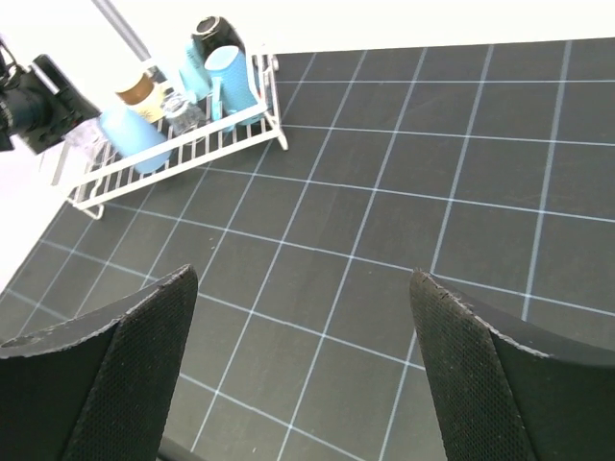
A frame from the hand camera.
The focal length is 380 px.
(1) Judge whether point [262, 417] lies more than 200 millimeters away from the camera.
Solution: yep
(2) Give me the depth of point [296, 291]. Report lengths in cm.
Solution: 50.4 centimeters
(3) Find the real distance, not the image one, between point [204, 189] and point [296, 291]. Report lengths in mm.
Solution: 274 millimeters
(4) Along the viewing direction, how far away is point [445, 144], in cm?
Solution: 53.7 centimeters
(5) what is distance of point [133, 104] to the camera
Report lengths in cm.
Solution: 69.3 centimeters
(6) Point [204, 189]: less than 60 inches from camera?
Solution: yep
